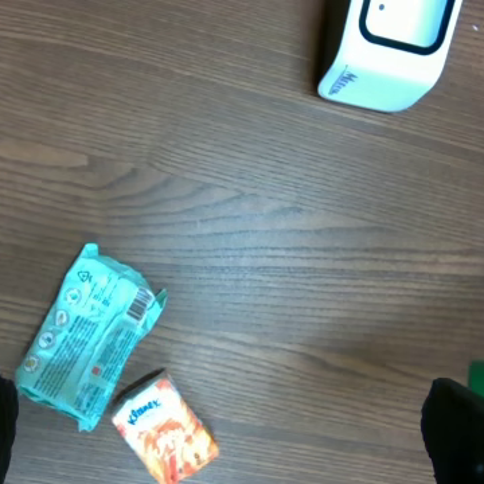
[INFO] Gripper-view vertical move to the orange packet at (162, 429): down
[INFO] the orange packet at (162, 429) depth (from camera): 327 mm
[INFO] L/R of the orange packet at (162, 429) w.r.t. gripper: left
[INFO] fingertip-to-teal packet at (108, 308) lateral offset: 81 mm left
